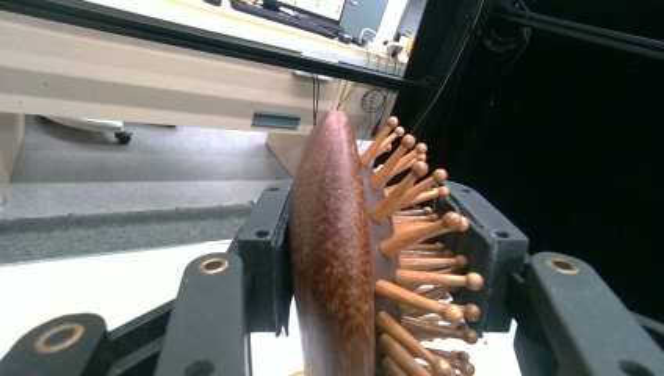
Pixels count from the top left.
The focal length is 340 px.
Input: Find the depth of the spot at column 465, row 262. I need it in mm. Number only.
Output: 91
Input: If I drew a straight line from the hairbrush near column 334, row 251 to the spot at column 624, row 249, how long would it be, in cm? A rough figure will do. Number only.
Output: 125
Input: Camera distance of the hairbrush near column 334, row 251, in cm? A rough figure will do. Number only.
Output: 7
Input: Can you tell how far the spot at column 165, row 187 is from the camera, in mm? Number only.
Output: 1429
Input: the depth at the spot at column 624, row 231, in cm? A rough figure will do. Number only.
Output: 98
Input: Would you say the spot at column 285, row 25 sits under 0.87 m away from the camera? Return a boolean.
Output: false
